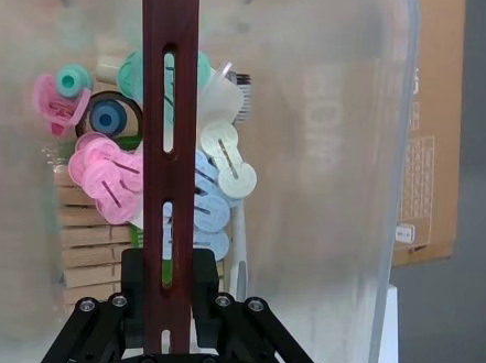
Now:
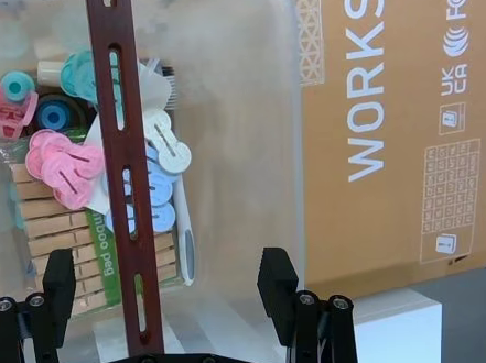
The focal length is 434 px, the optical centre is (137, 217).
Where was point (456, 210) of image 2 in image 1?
[414, 202]
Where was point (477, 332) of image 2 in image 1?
[478, 337]
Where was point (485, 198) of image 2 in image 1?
[441, 192]
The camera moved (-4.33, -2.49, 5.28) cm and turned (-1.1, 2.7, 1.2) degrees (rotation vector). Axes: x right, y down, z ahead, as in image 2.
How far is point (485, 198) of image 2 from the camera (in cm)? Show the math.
Match in image 1: (441, 192)
Lens distortion: small
With the camera's turn undone = (441, 192) rotated by (1.1, -2.7, -1.2) degrees = (411, 179)
Disparity in x = 411 − 485 = -74 px
Pixels from centre = 411 − 137 = 274 px
Depth = (focal length × move right − pixels from centre × move ahead) ÷ disparity = (434 × (-4.33) − 274 × 5.28) ÷ (-74) = (-1879.22 − 1446.72) ÷ (-74) = -3325.94 ÷ (-74) = 44.9 cm
